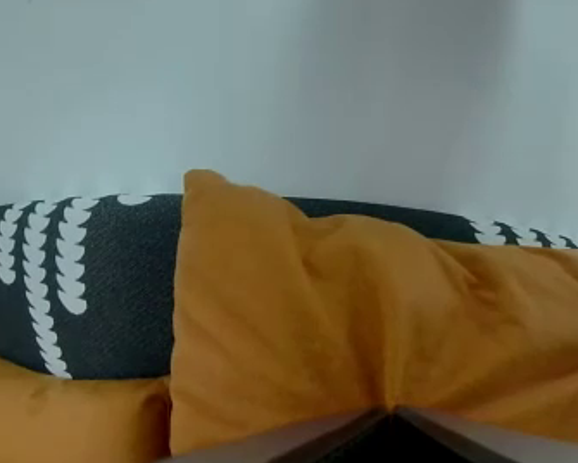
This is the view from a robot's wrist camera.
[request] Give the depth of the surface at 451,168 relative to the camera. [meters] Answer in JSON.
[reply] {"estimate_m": 0.245}
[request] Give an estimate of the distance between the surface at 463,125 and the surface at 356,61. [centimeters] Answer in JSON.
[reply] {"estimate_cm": 12.7}
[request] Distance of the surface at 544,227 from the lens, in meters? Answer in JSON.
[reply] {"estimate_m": 0.241}
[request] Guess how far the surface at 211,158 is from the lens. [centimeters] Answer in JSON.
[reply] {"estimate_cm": 27.3}
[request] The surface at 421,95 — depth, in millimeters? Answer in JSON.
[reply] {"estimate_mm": 231}
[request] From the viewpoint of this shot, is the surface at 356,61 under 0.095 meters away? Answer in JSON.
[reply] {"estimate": false}
